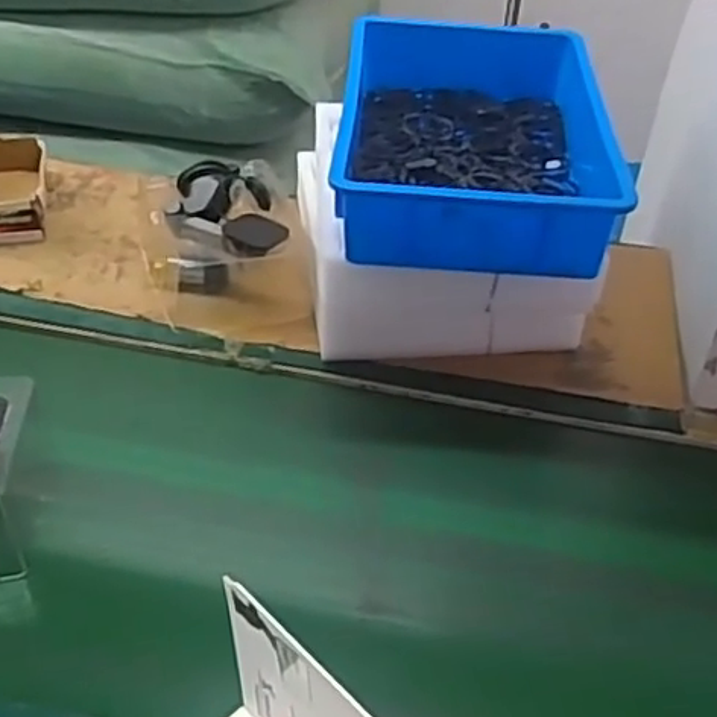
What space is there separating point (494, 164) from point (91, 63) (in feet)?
4.020

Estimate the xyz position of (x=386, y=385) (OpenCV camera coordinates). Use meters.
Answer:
(0.030, 0.028, 0.911)

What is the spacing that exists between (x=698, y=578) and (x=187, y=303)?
584 mm

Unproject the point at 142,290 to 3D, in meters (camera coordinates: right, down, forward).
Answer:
(-0.238, -0.074, 0.981)

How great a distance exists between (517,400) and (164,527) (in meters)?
0.386

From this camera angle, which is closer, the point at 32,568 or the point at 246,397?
the point at 32,568

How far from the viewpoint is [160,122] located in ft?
6.245

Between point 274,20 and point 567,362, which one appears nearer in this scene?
point 567,362

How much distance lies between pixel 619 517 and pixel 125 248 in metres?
0.647

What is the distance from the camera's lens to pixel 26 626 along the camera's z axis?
2.377 ft

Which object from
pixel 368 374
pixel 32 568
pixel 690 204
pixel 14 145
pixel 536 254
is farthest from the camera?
pixel 14 145

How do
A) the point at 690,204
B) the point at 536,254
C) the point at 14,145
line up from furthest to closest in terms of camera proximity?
the point at 14,145 → the point at 690,204 → the point at 536,254

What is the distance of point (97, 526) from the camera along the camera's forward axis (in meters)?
0.762

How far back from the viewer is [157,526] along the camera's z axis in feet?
2.541

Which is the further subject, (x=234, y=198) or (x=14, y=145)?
(x=14, y=145)

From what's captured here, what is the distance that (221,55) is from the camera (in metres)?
1.825

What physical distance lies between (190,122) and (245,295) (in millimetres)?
980

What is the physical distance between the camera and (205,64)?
1.828m

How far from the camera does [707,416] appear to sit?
90.0cm

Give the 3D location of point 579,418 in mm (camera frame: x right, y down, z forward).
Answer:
(228, 62, 893)

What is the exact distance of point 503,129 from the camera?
3.342 feet

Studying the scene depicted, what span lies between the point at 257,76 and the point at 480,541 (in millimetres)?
1325

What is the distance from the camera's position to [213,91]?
6.069 ft
